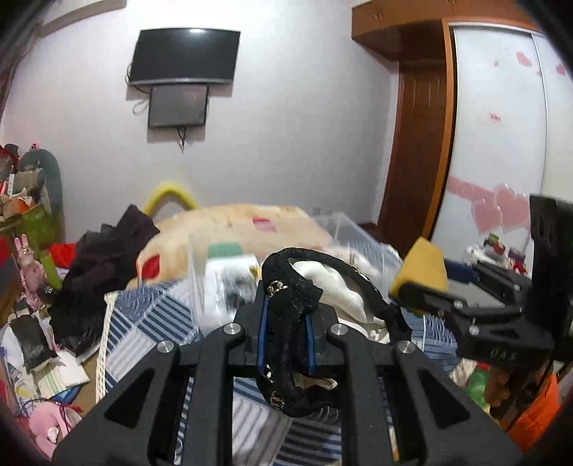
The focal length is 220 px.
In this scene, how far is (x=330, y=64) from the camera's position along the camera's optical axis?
58.04 inches

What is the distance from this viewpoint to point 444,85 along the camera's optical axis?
51.32 inches

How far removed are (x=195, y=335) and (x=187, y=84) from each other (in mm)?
1447

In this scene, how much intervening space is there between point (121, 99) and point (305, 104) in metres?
1.392

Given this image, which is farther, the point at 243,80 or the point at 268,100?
the point at 268,100

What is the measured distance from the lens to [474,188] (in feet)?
3.035

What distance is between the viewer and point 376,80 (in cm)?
173.2

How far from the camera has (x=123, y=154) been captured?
110.0 cm

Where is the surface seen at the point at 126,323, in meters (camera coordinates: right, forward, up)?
(-0.212, 0.215, -0.121)

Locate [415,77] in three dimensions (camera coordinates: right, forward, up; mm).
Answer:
(1328, 1565, 1598)

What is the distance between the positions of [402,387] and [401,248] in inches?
95.23

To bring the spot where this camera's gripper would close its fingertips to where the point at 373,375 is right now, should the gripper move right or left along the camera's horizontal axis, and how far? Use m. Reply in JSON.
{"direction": "right", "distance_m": 0.026}

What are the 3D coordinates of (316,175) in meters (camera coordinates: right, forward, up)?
(0.256, 1.883, 0.498)

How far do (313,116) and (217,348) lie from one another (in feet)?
6.153

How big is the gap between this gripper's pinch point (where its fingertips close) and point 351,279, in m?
0.047

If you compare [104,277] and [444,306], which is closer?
[444,306]

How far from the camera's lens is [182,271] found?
1.756ft

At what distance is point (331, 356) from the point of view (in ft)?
0.217

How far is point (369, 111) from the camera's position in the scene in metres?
1.850

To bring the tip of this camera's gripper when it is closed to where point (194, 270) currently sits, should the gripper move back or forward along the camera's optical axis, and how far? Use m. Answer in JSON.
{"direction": "forward", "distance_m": 0.109}

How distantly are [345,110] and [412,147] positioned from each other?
0.784m

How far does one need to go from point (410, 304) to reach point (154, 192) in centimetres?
159.2

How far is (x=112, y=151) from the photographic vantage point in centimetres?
104.9

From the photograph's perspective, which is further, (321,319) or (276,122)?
(276,122)

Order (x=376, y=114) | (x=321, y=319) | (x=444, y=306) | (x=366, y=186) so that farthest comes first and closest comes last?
(x=366, y=186) → (x=376, y=114) → (x=444, y=306) → (x=321, y=319)

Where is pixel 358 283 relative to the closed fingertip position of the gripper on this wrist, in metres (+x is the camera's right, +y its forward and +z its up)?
(0.050, 0.013, -0.001)

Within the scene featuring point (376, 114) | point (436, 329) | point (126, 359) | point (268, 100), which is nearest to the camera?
point (126, 359)
